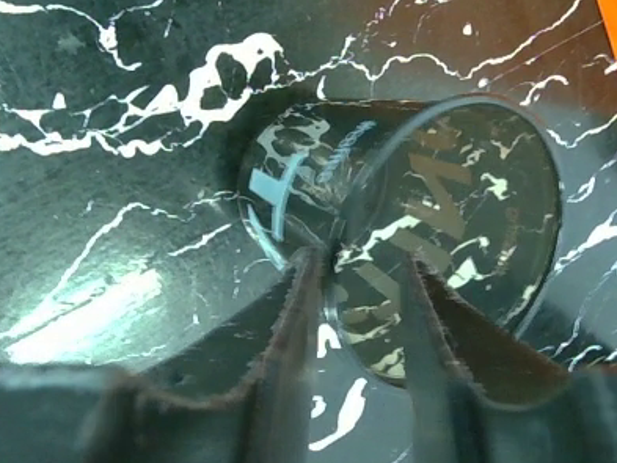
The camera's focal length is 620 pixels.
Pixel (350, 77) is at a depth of 0.244 m.
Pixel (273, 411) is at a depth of 0.079 m.
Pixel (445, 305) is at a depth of 0.105 m.
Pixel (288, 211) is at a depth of 0.184 m.
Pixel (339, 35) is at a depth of 0.235 m.
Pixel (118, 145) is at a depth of 0.214 m.
